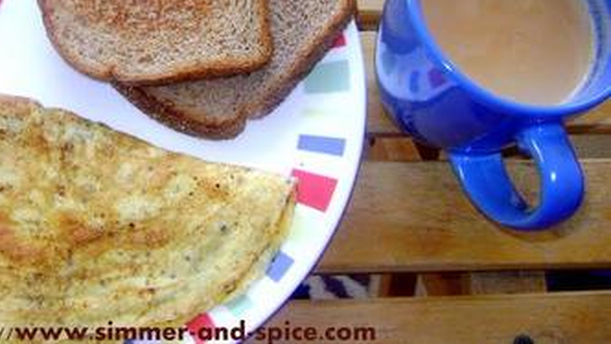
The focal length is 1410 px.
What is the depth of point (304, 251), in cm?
58.3
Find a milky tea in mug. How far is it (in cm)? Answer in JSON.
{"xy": [508, 19], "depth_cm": 59.2}
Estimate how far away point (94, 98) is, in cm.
61.3
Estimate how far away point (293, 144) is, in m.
0.605
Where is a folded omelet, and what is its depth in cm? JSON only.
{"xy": [17, 203], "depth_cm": 58.2}
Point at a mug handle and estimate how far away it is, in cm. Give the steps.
Pixel: (507, 195)
Edge pixels: (464, 186), (582, 175)
Span in the image = √((582 - 464)² + (186 - 175)²) = 119 px
Physical span ≈ 4.5 cm
Distance from the camera = focal length × physical span / span in the image = 1410 × 4.5 / 119 = 53.3 cm
